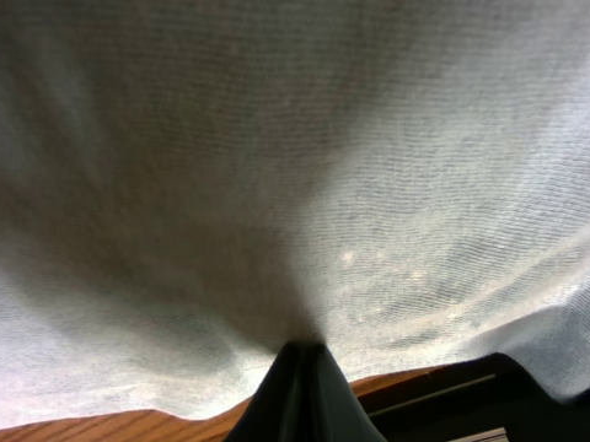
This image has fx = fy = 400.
the spot at pixel (309, 400) observed depth	7.5 centimetres
the spot at pixel (247, 411) depth	6.2 centimetres
depth reading for the spot at pixel (110, 414)	12.7 centimetres
point-to-point distance the spot at pixel (110, 414)–the spot at pixel (247, 411)	8.8 centimetres
the spot at pixel (95, 400) / the spot at pixel (309, 400) distance	8.0 centimetres
the spot at pixel (106, 405) range from camera	12.3 centimetres
est. distance the spot at pixel (106, 405) to the spot at pixel (373, 391)	8.2 centimetres
